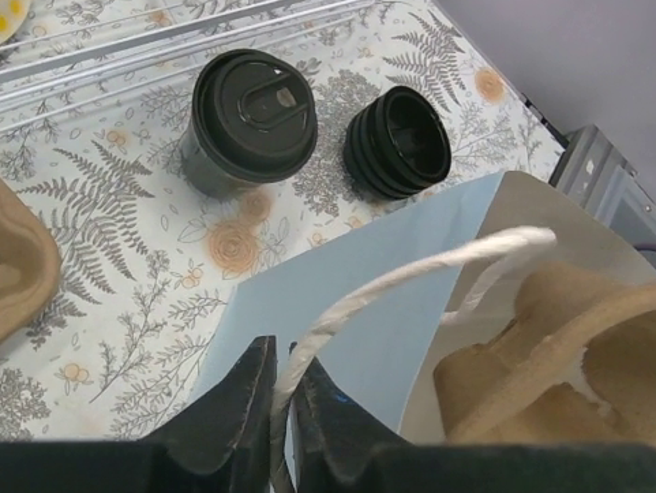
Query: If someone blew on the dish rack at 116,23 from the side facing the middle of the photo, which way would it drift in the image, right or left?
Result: left
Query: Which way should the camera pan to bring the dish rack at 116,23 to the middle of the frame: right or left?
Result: left
